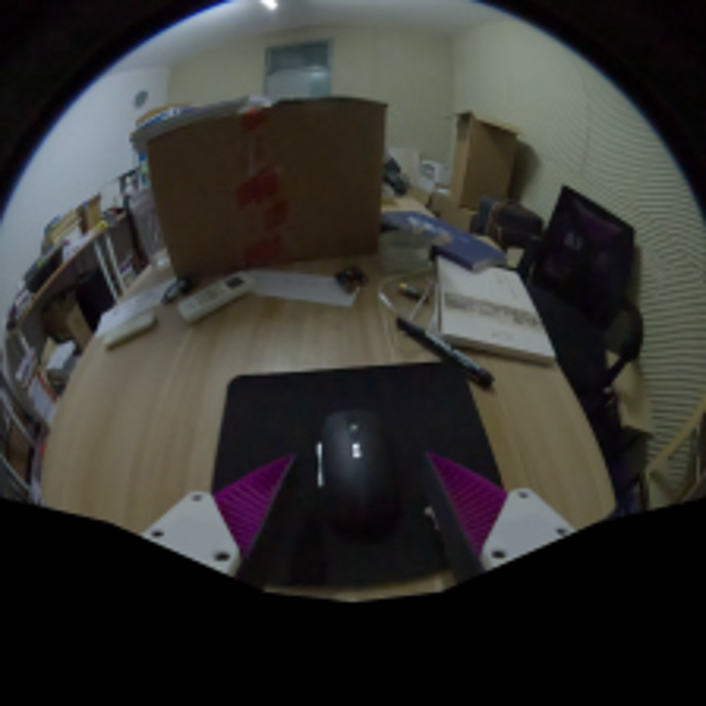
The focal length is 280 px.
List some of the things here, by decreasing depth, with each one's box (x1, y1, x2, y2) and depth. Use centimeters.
- cardboard box: [429, 192, 476, 233], 208.1 cm
- cardboard box: [451, 110, 520, 211], 133.1 cm
- blue book: [381, 211, 507, 271], 51.7 cm
- white paper sheet: [95, 281, 173, 337], 42.5 cm
- white paper sheet: [249, 271, 356, 306], 42.3 cm
- white remote control: [176, 274, 255, 325], 39.5 cm
- cardboard box: [148, 98, 388, 277], 37.4 cm
- white book: [438, 258, 555, 362], 36.7 cm
- white remote control: [104, 312, 158, 350], 33.9 cm
- black mouse pad: [211, 362, 501, 586], 26.2 cm
- black computer mouse: [321, 410, 400, 539], 17.6 cm

